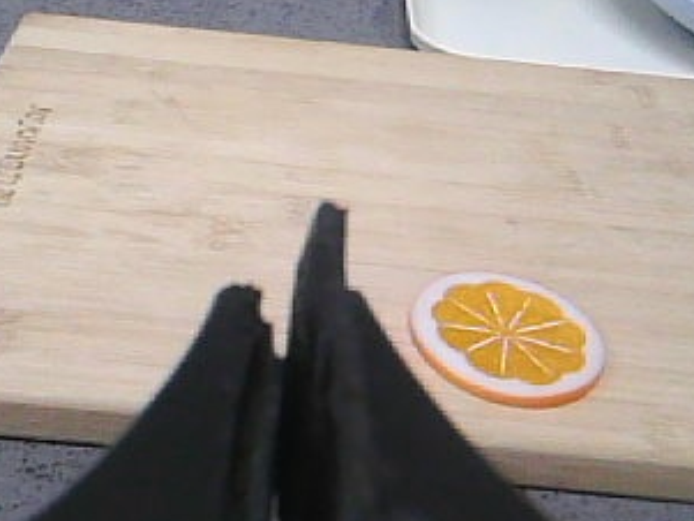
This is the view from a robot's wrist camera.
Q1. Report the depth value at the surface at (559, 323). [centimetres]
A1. The depth is 35.8cm.

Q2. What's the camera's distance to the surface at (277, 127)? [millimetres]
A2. Its depth is about 443mm.

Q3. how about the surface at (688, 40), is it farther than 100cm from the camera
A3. No.

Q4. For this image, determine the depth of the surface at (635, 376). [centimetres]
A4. That's 35.0cm.

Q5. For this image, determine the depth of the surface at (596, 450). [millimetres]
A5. 324mm from the camera.

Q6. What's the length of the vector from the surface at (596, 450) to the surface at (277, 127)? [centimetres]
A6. approx 18.4cm

